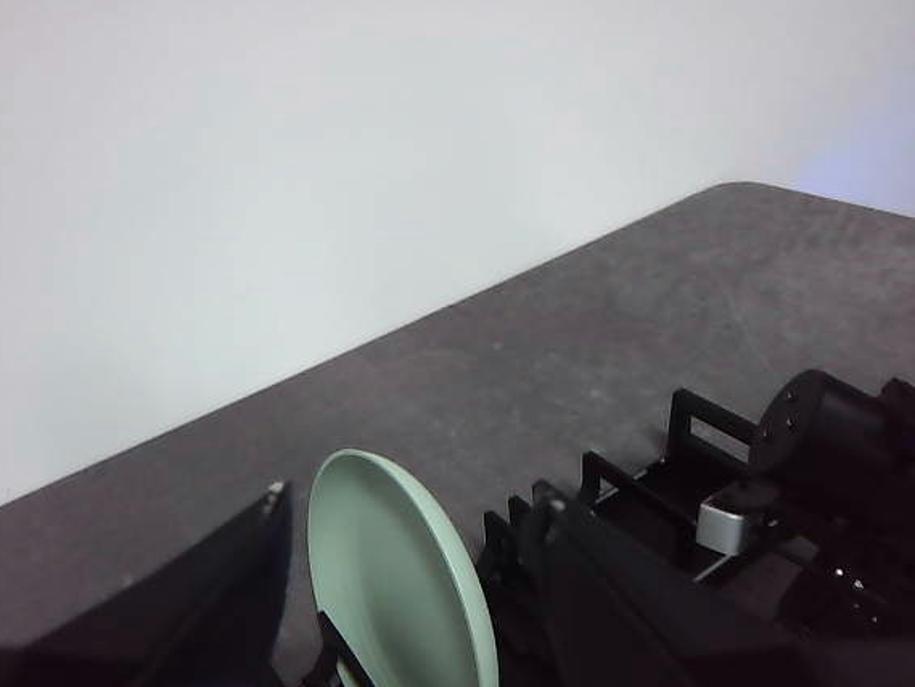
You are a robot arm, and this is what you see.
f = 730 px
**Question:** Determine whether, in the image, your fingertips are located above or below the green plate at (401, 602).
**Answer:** Above

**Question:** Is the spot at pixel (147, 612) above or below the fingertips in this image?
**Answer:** Below

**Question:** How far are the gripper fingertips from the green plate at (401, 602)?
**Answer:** Roughly 36.2 centimetres

